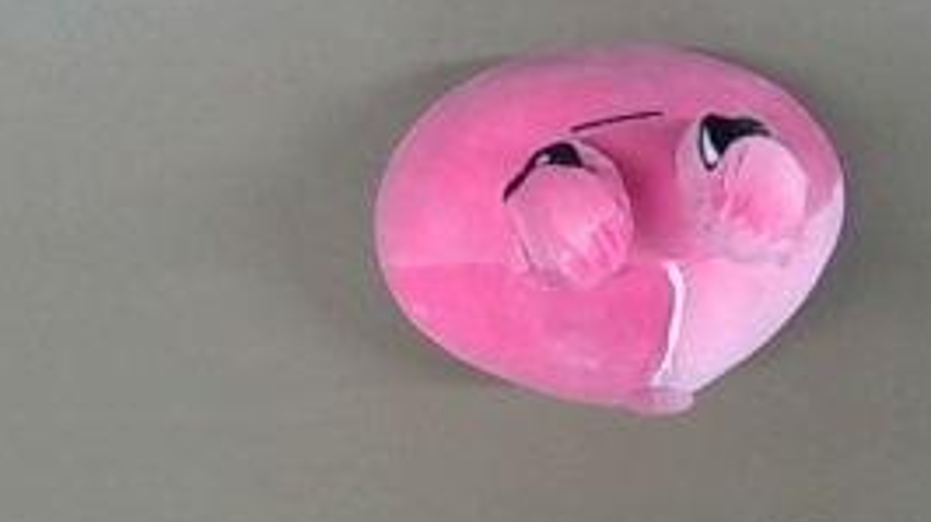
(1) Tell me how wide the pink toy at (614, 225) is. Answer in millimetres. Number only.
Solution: 175
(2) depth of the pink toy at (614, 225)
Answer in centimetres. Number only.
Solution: 47.6
